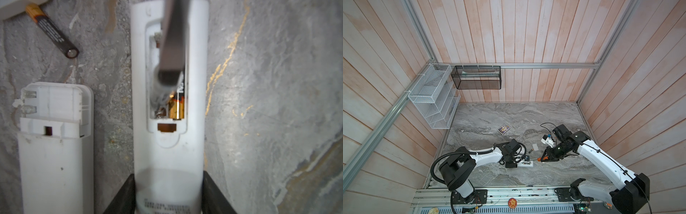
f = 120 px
Q: How far does the camera sit from the white remote control located at (170, 148)?
A. 3.7 centimetres B. 7.6 centimetres
A: B
Q: Give me the range from the camera to the loose battery located at (52, 32).
A. 13.3 centimetres B. 20.3 centimetres C. 31.1 centimetres D. 8.7 centimetres
A: D
Q: I'm trying to figure out if the surface at (121, 160) or the surface at (178, 151) is closer to the camera. Which?
A. the surface at (121, 160) B. the surface at (178, 151)
A: B
Q: How far is the white remote control located at (170, 148) located from the loose battery located at (52, 32)?
A. 17.5 centimetres B. 11.5 centimetres
A: B
Q: Tell me how far into the scene the surface at (46, 76) sits, measured from the camera.
A. 4.8 centimetres B. 2.4 centimetres C. 9.9 centimetres D. 1.2 centimetres
A: C
Q: How far away does the surface at (242, 21) sit from the point where this was shot?
A. 27.5 centimetres B. 15.5 centimetres C. 8.7 centimetres
A: C
Q: Find the real distance, not the image one, between the surface at (242, 21) and the surface at (212, 181).
A. 10.4 centimetres B. 18.1 centimetres C. 31.6 centimetres
A: A
